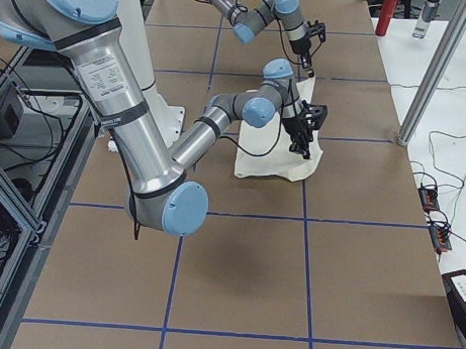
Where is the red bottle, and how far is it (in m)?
(388, 7), 1.973 m
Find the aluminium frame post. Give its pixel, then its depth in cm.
(440, 72), 116.4 cm
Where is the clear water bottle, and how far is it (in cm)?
(429, 10), 197.0 cm
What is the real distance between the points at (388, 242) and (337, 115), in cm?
63.1
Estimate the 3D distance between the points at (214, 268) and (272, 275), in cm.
17.5
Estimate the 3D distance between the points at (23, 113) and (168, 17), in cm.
131.3
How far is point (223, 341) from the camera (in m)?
1.005
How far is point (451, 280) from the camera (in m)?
1.145
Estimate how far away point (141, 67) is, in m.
1.206
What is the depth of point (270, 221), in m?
1.232
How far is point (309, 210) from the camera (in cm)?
126.0
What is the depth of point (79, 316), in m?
1.045
